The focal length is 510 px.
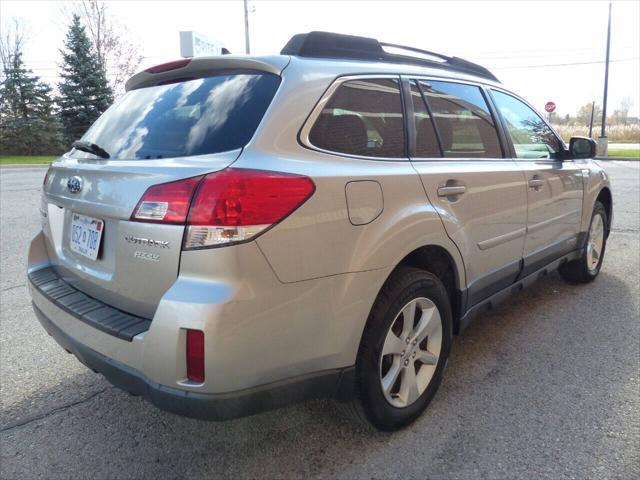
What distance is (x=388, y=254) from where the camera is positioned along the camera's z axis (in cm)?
222

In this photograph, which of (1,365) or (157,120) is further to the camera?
(1,365)

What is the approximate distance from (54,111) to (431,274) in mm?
37253

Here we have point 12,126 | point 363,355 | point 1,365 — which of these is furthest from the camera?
point 12,126

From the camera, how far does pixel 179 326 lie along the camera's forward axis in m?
1.76

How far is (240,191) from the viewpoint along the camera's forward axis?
1.79 m

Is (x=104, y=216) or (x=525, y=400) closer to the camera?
(x=104, y=216)

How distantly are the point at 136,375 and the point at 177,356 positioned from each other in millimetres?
257

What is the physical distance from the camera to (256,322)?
5.94ft

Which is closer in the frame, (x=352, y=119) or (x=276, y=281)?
(x=276, y=281)

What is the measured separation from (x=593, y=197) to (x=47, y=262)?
14.5 ft

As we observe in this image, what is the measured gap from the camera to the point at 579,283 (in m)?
4.83

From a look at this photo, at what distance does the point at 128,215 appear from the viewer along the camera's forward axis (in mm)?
1946

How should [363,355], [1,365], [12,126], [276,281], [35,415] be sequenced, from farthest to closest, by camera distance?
[12,126], [1,365], [35,415], [363,355], [276,281]

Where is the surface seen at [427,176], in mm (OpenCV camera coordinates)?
(537, -317, 2525)

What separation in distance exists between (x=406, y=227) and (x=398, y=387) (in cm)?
80

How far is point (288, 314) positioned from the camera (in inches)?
74.5

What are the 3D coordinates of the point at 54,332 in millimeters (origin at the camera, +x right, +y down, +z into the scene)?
(-1255, 437, 2389)

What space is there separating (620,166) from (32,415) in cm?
2324

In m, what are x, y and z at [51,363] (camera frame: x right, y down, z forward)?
(-1.68, 0.77, 3.17)

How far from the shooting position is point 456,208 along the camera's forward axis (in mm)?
2723

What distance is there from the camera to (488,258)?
3.09 m

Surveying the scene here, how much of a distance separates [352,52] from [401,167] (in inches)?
25.5
